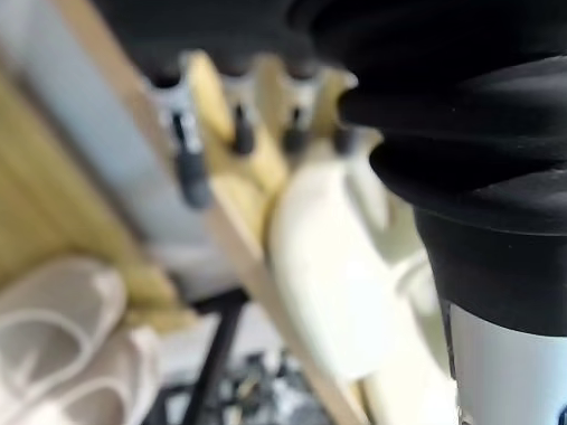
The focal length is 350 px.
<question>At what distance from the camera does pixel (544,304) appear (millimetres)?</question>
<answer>Approximately 77 mm.</answer>
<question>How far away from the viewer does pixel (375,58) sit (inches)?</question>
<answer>Approximately 2.7 in.</answer>
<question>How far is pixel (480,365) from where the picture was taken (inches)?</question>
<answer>Approximately 3.8 in.</answer>
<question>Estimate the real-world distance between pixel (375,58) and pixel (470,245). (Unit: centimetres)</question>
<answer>Approximately 4.7 cm.</answer>
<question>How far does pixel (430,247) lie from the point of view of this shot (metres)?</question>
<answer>Approximately 0.093 m.</answer>
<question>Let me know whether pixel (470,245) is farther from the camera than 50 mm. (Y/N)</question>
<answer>Y.</answer>
